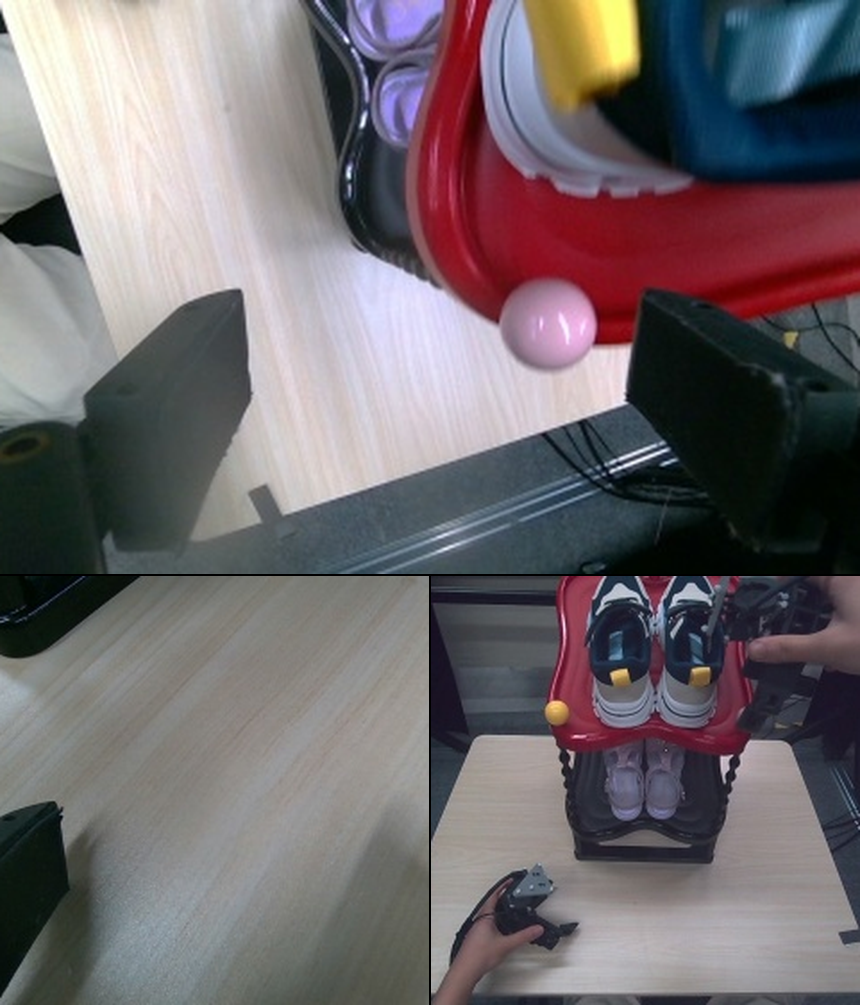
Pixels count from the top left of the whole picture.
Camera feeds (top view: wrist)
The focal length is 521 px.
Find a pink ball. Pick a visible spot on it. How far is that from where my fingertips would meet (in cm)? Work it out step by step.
Where the fingertips would meet: at (434, 316), depth ~ 11.2 cm
Pink ball: at (548, 324), depth ~ 16.6 cm
Ahead = object depth - fingertip depth = 16.6 - 11.2 = 5.4 cm
Right of the fingertips ~ 4.1 cm
Down from the fingertips ~ 0.6 cm
Straight-line distance = sqrt(ahead**2 + right**2 + down**2) = sqrt(5.4**2 + 4.1**2 + 0.6**2) = 6.8 cm
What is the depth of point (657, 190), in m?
0.178
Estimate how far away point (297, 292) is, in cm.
49.3
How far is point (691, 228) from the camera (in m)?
0.181
